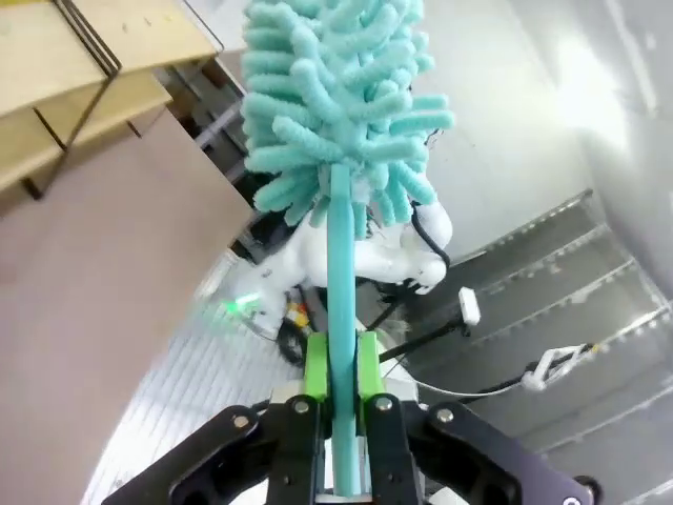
**Question:** the depth at the surface at (x=102, y=471)?
**Answer:** Around 0.59 m.

**Question:** What's the camera's distance to the teal duster at (x=331, y=95)?
**Answer:** 0.12 m.

**Question:** Depth estimate for the surface at (x=96, y=162), please.
**Answer:** About 0.77 m from the camera.

**Question:** Please tell me the depth of the surface at (x=533, y=397) as seen from the camera.
**Answer:** It's 2.48 m away.

